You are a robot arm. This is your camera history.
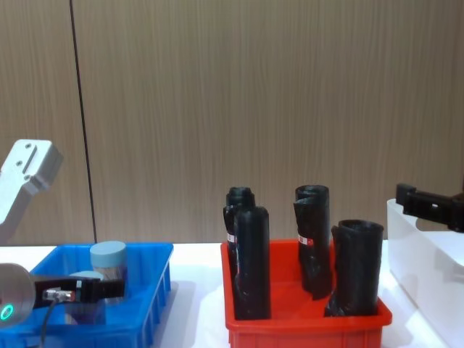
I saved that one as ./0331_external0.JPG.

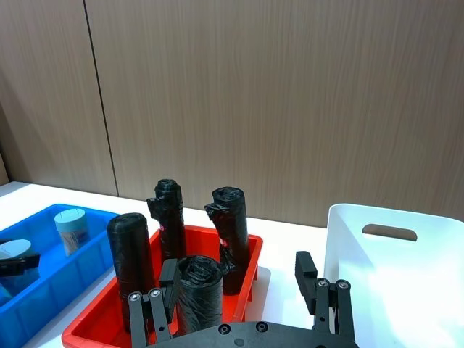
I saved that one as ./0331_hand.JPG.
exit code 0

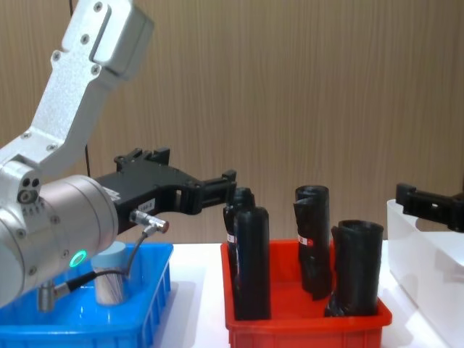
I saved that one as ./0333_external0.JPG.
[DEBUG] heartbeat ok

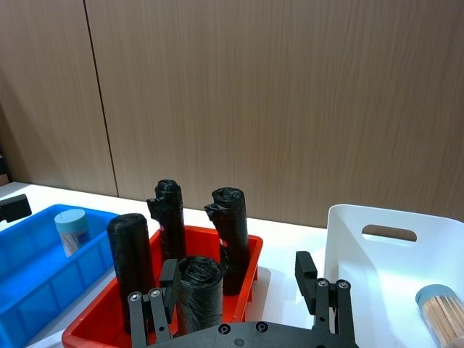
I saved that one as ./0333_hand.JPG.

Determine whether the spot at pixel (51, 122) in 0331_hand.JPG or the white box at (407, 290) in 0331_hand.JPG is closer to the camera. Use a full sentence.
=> Comparing the spot at pixel (51, 122) in 0331_hand.JPG and the white box at (407, 290) in 0331_hand.JPG, the smaller distance from the camera belongs to the white box at (407, 290) in 0331_hand.JPG.
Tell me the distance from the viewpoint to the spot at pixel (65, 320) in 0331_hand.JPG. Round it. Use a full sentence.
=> The spot at pixel (65, 320) in 0331_hand.JPG is at a depth of 15 inches.
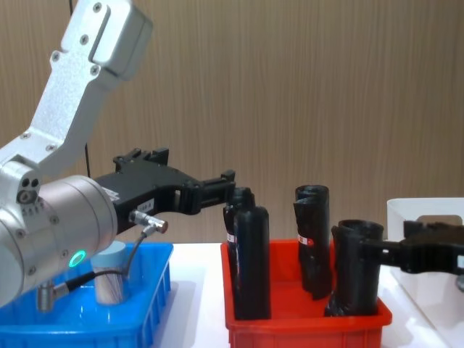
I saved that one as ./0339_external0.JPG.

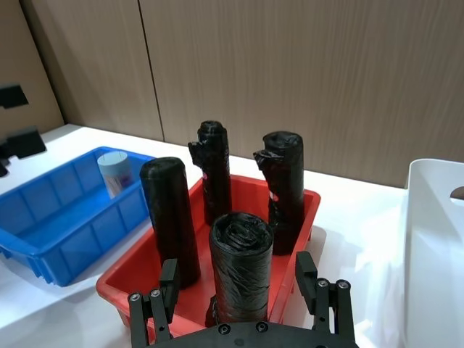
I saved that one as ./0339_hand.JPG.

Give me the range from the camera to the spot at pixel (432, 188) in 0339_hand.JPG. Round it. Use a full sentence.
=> The distance from the camera to the spot at pixel (432, 188) in 0339_hand.JPG is 15 inches.
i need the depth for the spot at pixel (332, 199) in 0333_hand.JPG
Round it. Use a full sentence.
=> From the lens, the spot at pixel (332, 199) in 0333_hand.JPG is about 23 inches away.
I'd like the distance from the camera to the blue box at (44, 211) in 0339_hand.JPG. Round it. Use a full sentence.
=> Measured from the camera, the blue box at (44, 211) in 0339_hand.JPG is 18 inches away.
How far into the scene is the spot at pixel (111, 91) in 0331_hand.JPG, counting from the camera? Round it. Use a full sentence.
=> Looking through the camera, the spot at pixel (111, 91) in 0331_hand.JPG is about 25 inches away.
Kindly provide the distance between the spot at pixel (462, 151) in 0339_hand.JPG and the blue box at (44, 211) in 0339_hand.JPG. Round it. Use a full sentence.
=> A straight line from the spot at pixel (462, 151) in 0339_hand.JPG to the blue box at (44, 211) in 0339_hand.JPG would be 27 inches long.
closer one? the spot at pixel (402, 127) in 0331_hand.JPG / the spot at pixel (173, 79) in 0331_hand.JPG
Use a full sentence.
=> Between the spot at pixel (402, 127) in 0331_hand.JPG and the spot at pixel (173, 79) in 0331_hand.JPG, the lens is nearest to the spot at pixel (402, 127) in 0331_hand.JPG.
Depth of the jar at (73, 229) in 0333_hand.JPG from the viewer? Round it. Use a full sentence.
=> The estimated depth of the jar at (73, 229) in 0333_hand.JPG from the camera is 19 inches.
